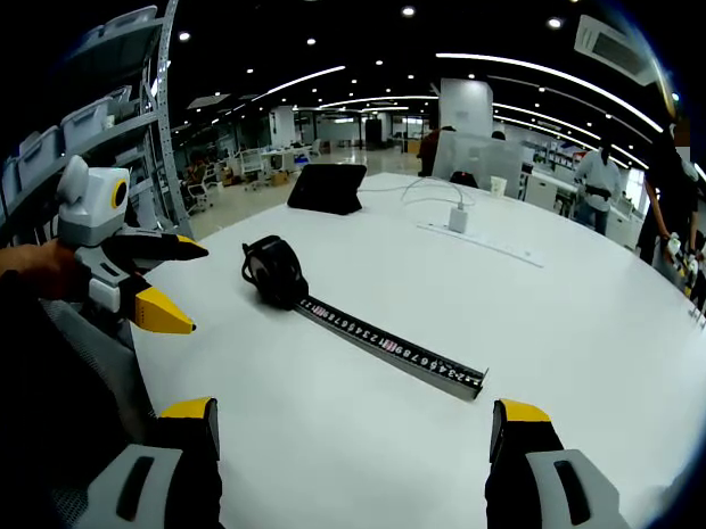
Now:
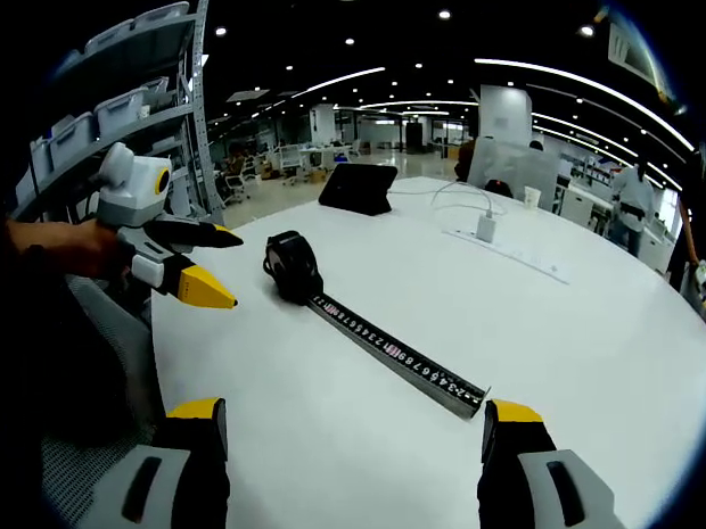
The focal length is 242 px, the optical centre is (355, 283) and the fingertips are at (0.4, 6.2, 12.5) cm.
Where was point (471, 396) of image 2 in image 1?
[471, 379]
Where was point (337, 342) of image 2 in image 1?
[329, 343]
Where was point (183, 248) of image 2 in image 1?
[149, 263]
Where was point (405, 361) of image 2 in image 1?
[403, 354]
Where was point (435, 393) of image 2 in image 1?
[436, 380]
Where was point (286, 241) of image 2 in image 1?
[268, 247]
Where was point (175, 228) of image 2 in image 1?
[139, 241]
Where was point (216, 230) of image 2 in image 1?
[179, 242]
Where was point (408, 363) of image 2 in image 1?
[406, 356]
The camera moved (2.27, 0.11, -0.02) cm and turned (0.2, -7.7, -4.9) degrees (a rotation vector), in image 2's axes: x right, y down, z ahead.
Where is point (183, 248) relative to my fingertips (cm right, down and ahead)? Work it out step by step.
In image 1: (149, 263)
Lens distortion: too large to triangulate
Depth by eye ≈ 23.3 cm
Right of the camera ≈ -20.5 cm
Down from the camera ≈ -4.1 cm
Offset = (right, down, depth) - fingertips = (-20.5, -4.1, 23.3) - (0.4, 6.2, 12.5) = (-20.9, -10.3, 10.8) cm
Between the fingers? no
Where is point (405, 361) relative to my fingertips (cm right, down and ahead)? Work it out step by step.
In image 1: (403, 354)
Lens distortion: small
With the camera's turn undone = (403, 354) rotated by (-0.2, 7.7, 4.9) degrees = (431, 363)
Disparity in x = 431 - 405 = 26 px
Pixels from centre = 431 - 355 = 76 px
Depth = (focal length × move right - pixels from centre × move ahead) / disparity = (242 × 2.27 - 76 × (-0.02)) / 26 = (549.34 - (-1.52)) / 26 = 550.86 / 26 = 21.2 cm
Right of the camera ≈ 4.6 cm
Down from the camera ≈ 7.2 cm
Offset = (right, down, depth) - fingertips = (4.6, 7.2, 21.2) - (0.4, 6.2, 12.5) = (4.2, 1.0, 8.7) cm
Between the fingers? no
